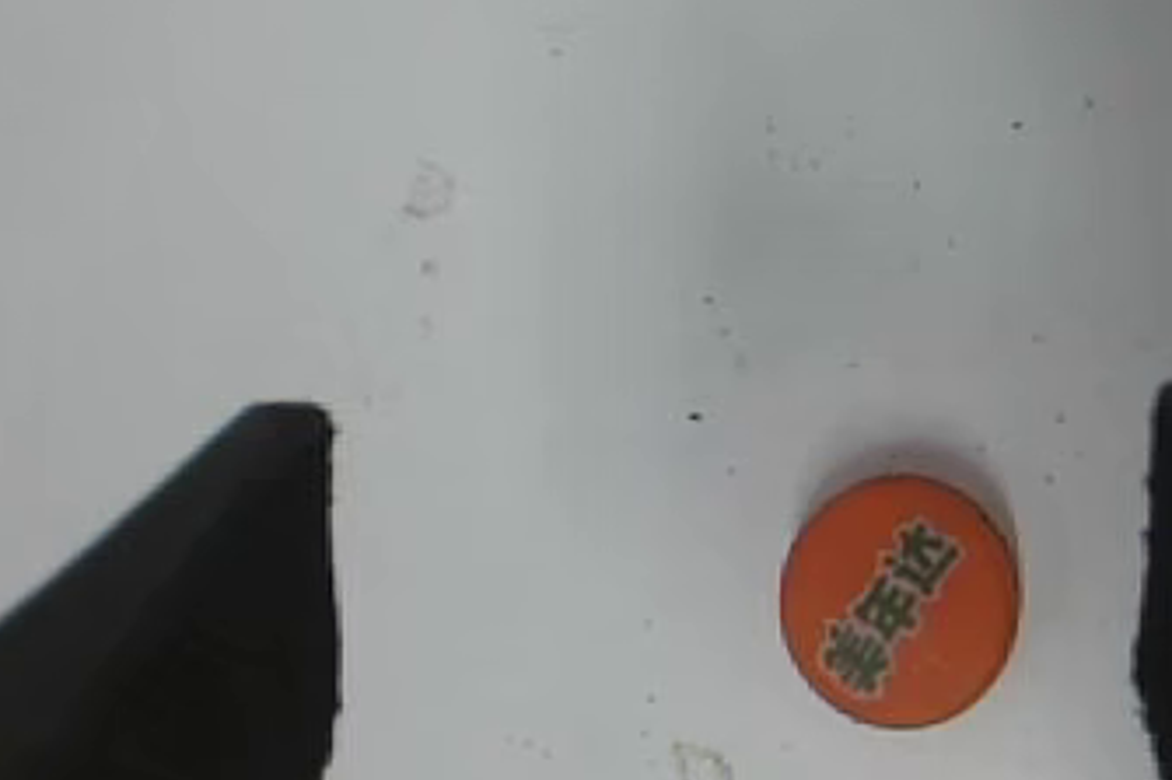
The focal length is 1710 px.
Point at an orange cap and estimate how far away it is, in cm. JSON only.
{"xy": [897, 575], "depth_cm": 19.8}
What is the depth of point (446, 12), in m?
0.235
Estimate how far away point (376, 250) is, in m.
0.234
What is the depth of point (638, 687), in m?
0.219
